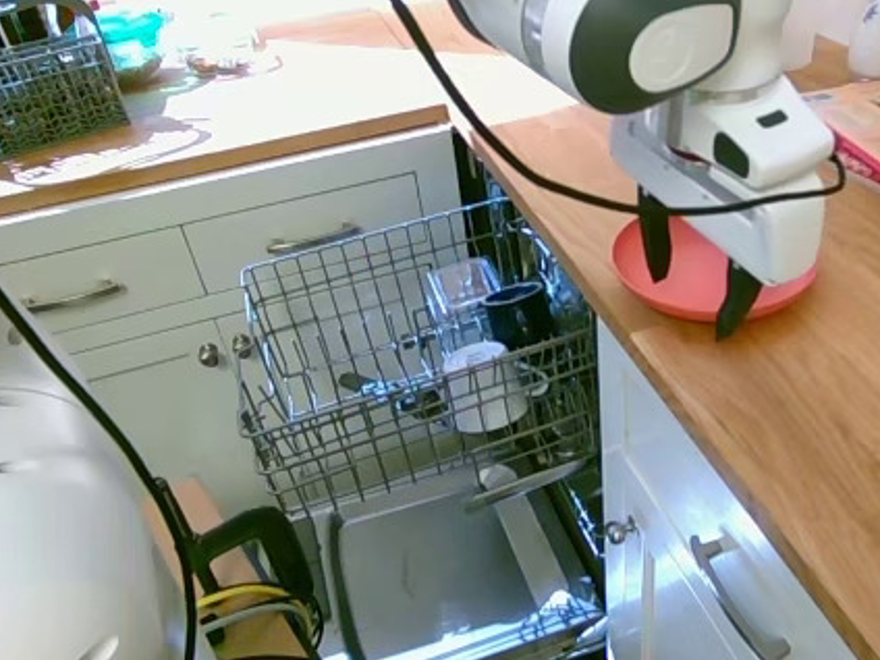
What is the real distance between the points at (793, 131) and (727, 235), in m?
0.093
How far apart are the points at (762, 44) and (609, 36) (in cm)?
12.6
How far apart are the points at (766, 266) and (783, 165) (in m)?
0.078
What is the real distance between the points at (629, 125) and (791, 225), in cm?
17.0
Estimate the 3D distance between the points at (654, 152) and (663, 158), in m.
0.010
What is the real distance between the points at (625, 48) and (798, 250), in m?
0.191
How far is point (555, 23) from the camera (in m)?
0.424
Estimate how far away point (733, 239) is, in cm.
55.7
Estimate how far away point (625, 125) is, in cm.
62.8
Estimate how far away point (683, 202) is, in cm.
59.5
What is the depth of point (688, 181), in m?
0.581
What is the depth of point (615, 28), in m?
0.408
